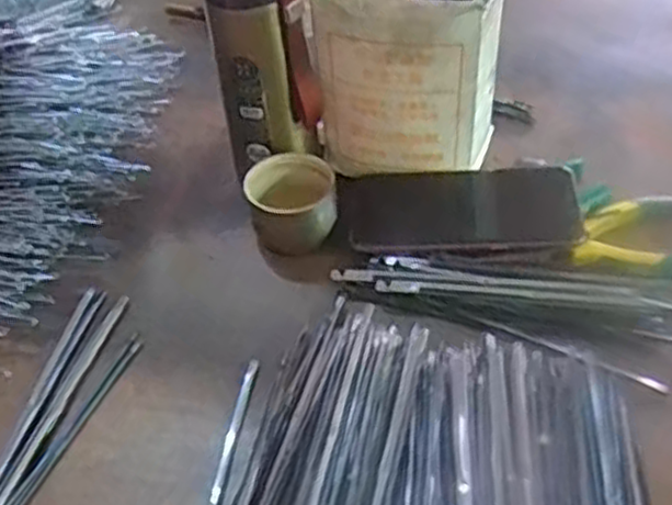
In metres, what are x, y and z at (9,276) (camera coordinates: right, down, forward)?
(-0.227, 0.017, 0.558)

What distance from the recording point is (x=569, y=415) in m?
0.47

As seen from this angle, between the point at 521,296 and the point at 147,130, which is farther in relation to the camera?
the point at 147,130

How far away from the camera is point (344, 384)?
1.577ft

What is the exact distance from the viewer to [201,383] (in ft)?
1.69

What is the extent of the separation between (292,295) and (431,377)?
0.393 feet

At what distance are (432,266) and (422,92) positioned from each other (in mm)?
117

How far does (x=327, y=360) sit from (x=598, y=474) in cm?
16.3

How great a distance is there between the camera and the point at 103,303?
560mm

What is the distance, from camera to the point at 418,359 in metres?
0.49

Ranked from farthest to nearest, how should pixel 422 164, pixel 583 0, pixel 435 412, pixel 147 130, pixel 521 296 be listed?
1. pixel 583 0
2. pixel 147 130
3. pixel 422 164
4. pixel 521 296
5. pixel 435 412

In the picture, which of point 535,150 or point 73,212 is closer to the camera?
point 73,212

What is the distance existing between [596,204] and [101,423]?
14.42 inches

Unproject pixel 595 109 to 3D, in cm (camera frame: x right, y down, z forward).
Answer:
(21.6, -11.9, 68.9)

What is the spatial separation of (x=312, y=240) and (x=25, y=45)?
0.26m

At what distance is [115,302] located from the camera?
56.1 centimetres

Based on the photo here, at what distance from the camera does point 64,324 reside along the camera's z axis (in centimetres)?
54.9

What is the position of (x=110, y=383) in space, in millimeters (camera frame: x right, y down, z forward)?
(-144, 84, 518)

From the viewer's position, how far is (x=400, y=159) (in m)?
0.60

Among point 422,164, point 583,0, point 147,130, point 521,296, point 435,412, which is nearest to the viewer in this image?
point 435,412

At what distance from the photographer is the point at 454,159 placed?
1.962 ft

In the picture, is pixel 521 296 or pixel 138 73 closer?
pixel 521 296

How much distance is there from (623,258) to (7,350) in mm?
414
